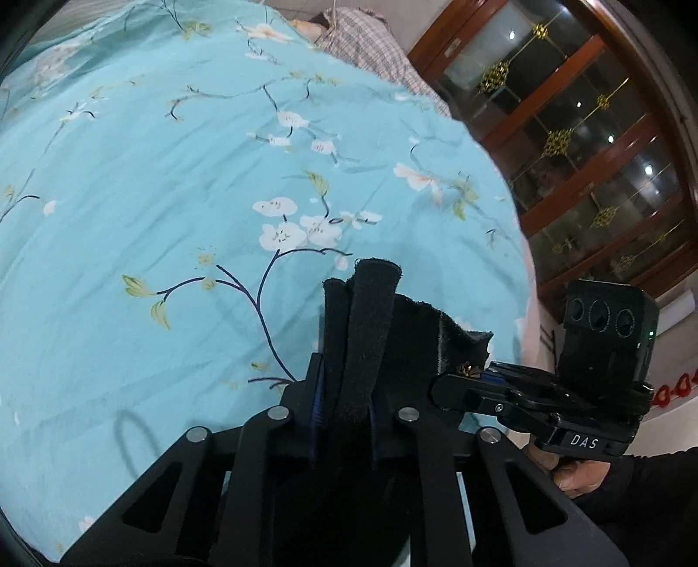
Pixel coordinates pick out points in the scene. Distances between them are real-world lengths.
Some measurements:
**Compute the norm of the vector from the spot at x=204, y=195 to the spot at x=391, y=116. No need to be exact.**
27 cm

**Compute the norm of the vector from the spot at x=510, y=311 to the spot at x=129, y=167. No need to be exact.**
35 cm

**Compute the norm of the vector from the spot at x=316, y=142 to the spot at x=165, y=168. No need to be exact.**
13 cm

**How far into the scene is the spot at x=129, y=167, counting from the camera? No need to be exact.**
13 cm

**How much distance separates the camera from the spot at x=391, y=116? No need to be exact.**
29 cm

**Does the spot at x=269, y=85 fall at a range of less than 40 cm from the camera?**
yes

